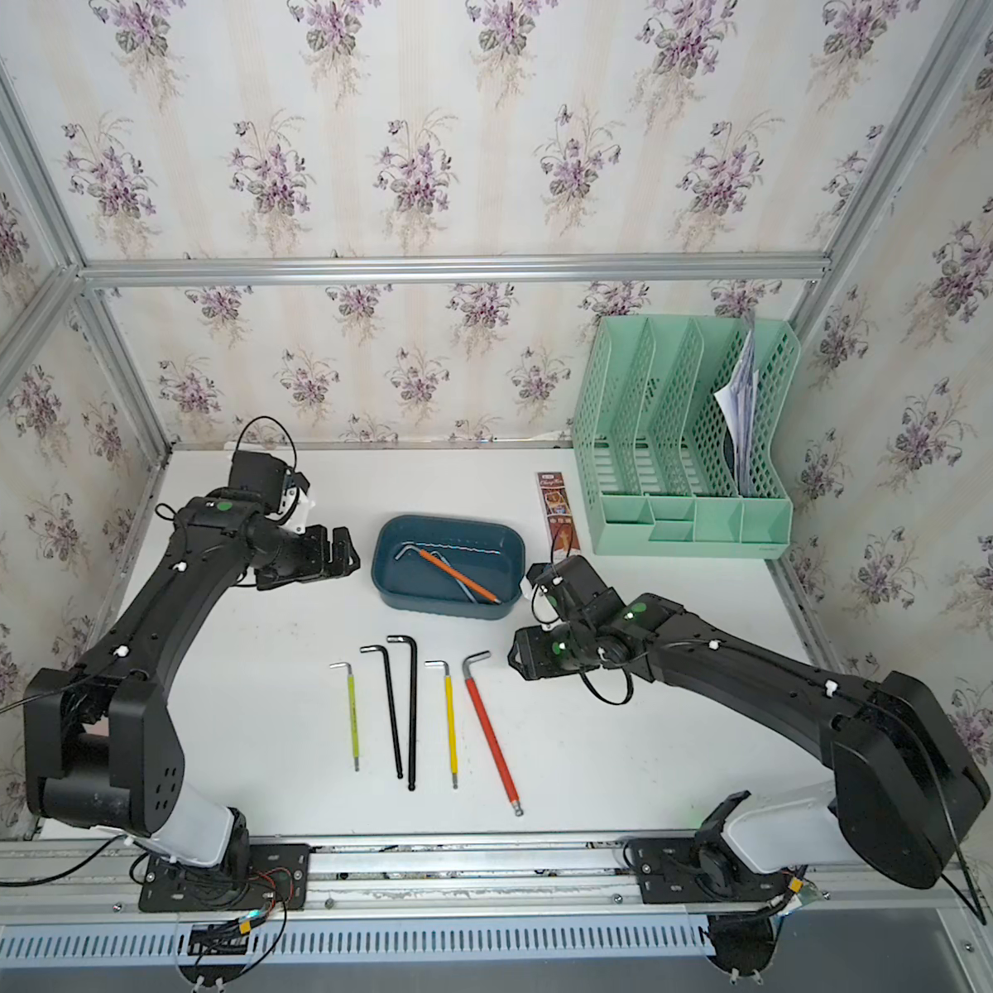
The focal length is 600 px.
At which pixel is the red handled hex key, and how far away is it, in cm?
(492, 745), 84.8 cm
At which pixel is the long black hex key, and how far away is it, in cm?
(414, 643), 94.5 cm
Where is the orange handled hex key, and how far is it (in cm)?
(424, 553), 105.0 cm
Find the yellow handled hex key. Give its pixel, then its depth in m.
(448, 691), 0.902 m
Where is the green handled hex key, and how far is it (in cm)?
(351, 678), 91.6 cm
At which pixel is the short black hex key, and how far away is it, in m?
(381, 649), 0.945 m
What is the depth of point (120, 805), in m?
0.437
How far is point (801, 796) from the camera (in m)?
0.558
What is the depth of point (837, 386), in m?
1.001
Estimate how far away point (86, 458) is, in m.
1.033
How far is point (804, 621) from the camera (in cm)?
102.0
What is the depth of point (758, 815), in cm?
60.8
